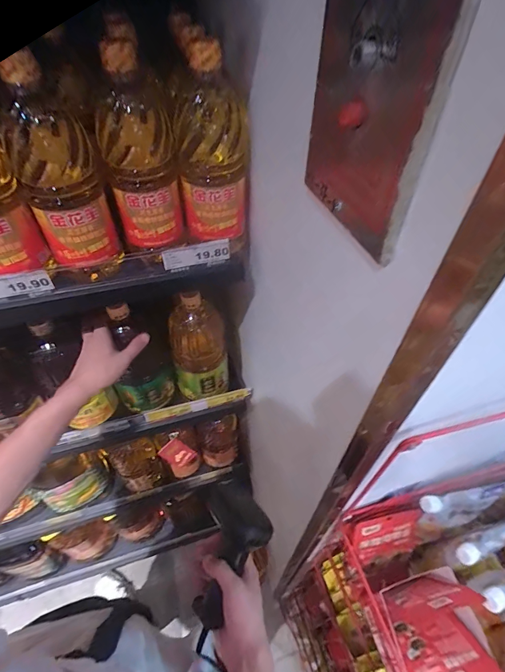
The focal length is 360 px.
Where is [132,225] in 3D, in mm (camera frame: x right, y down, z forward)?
(-154, -142, 456)

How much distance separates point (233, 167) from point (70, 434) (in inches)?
22.46

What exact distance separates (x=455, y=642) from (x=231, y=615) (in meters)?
0.273

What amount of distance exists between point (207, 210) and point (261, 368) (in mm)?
387

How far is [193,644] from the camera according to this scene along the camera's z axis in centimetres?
47.4

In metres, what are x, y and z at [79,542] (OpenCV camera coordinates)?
(-0.507, 0.606, 1.043)

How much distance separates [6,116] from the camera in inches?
12.92

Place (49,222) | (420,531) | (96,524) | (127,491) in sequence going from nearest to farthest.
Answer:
(49,222), (420,531), (127,491), (96,524)

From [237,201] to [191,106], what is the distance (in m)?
0.121

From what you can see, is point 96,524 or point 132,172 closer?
point 132,172

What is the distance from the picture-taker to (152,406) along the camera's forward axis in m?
0.708

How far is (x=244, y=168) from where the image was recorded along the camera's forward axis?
44.3 centimetres

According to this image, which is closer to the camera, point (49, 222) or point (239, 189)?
point (49, 222)

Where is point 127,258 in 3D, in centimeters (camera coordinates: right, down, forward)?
(-16.7, -10.3, 47.4)

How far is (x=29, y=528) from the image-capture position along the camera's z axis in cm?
91.7

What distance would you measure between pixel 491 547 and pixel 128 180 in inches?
24.46

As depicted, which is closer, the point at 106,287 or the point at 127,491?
the point at 106,287

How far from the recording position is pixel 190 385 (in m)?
0.702

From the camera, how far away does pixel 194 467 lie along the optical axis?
0.990 m

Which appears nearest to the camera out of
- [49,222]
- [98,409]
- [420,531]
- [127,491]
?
[49,222]

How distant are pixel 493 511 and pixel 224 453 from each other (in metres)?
0.629

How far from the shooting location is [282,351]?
28.56 inches

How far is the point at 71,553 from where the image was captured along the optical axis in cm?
107.0
